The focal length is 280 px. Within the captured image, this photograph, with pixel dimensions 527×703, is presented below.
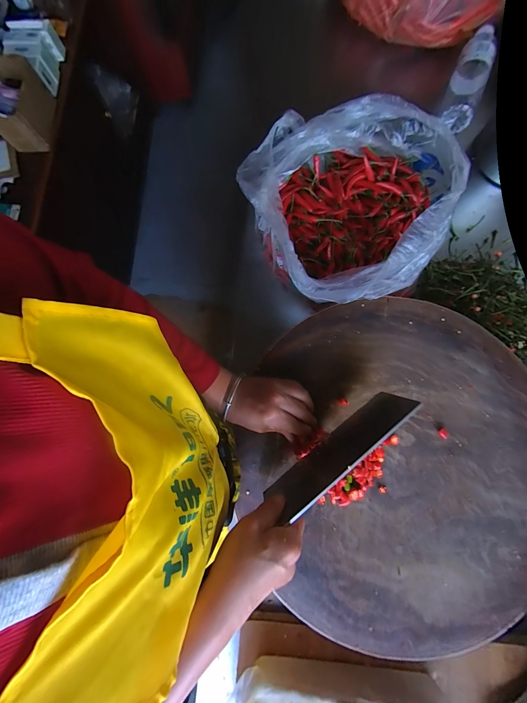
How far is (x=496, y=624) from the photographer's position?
35.5 centimetres

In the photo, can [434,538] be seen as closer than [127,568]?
No

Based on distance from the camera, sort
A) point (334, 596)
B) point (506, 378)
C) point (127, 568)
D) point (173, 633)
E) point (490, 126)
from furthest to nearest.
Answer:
point (490, 126), point (506, 378), point (334, 596), point (173, 633), point (127, 568)

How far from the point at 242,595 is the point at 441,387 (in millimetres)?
358

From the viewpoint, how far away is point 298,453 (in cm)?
39.6

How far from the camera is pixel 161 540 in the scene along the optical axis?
0.579 ft

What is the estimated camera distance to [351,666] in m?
0.396

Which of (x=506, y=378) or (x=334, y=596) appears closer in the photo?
(x=334, y=596)

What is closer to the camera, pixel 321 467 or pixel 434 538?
pixel 321 467

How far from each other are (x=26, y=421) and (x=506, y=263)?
27.68 inches

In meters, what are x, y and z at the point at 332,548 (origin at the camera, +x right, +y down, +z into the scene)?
(0.092, 0.263, 0.377)

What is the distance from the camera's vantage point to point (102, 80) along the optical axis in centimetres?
112.5

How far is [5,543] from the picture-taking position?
113 mm

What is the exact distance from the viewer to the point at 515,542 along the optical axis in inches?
14.64

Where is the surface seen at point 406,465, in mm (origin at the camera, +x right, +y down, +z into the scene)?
(200, 160, 394)

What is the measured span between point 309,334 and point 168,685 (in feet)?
1.179

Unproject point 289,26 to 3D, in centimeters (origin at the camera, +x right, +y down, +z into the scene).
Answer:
(11.4, -141.3, 122.4)

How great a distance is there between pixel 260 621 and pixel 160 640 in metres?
0.347

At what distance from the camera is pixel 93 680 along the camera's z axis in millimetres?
132

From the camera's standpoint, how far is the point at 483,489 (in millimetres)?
385

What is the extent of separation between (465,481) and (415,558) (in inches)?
4.87

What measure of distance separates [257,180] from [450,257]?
37.5 centimetres

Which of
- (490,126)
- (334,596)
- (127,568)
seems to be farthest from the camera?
(490,126)
